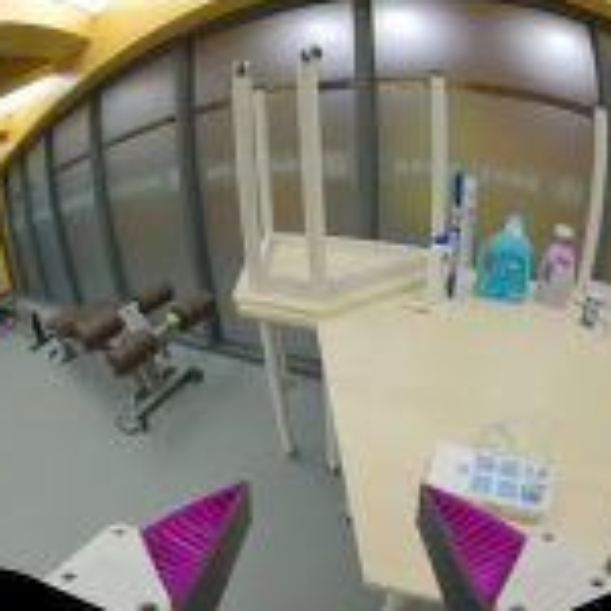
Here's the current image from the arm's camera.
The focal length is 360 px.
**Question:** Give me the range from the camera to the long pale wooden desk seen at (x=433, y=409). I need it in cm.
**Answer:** 62.2 centimeters

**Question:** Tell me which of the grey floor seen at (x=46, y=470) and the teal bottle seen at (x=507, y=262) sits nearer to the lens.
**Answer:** the teal bottle

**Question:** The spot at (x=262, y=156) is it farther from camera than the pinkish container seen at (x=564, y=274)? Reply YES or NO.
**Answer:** YES

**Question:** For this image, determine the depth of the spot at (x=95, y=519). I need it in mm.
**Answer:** 1119 millimeters

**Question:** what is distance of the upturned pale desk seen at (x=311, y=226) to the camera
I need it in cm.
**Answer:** 94.3 centimeters

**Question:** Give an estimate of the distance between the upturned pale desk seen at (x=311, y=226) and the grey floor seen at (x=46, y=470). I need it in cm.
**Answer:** 178.2 centimeters

